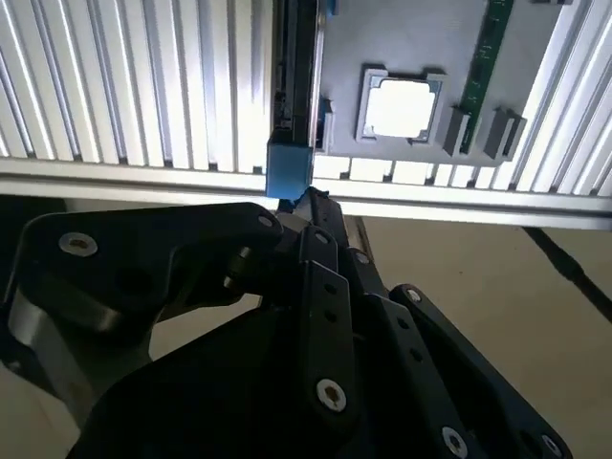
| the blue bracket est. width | 2.1 cm |
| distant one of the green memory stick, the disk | The green memory stick |
